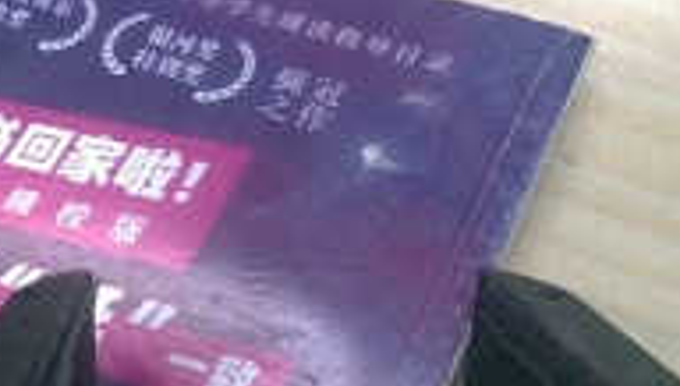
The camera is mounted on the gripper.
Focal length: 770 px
From the lens, point (x=203, y=253) is about 12 centimetres away.
The direct distance between point (x=203, y=253) and point (x=253, y=384) works out to 2 centimetres.
As far as I can tell, point (x=83, y=196) is 12 centimetres from the camera.
Point (x=352, y=146) has a depth from the camera of 13 centimetres.
